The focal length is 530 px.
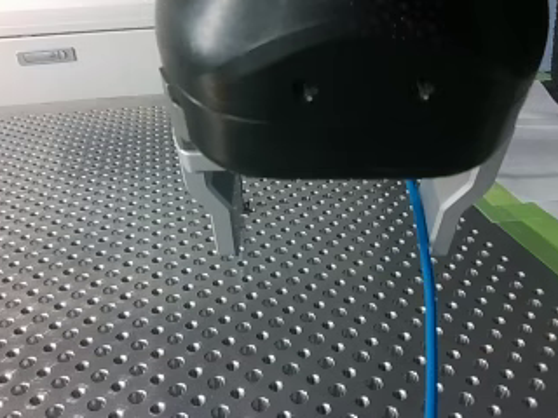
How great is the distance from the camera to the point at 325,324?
317mm

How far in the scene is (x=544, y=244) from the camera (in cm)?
38.7

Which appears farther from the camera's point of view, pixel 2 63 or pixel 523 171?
pixel 2 63

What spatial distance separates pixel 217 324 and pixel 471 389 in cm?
14.6

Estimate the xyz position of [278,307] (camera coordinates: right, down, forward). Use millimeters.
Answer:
(-1, 62, 330)

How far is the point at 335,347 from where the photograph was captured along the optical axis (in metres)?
0.300

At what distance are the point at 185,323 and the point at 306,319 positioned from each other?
73mm

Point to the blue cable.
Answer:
(429,295)

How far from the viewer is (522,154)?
22.39 inches

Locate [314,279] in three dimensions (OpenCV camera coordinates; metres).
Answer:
(0.024, 0.048, 0.356)

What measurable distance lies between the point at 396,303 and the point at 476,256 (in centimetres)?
8.3

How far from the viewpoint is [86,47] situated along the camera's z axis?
116.5 cm

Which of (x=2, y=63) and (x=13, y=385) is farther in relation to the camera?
(x=2, y=63)

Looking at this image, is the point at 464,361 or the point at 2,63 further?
the point at 2,63

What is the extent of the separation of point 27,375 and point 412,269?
24.5 centimetres

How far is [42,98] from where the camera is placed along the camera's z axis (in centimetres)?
119.1

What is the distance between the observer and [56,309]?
0.342 m

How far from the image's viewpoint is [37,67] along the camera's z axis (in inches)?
45.75
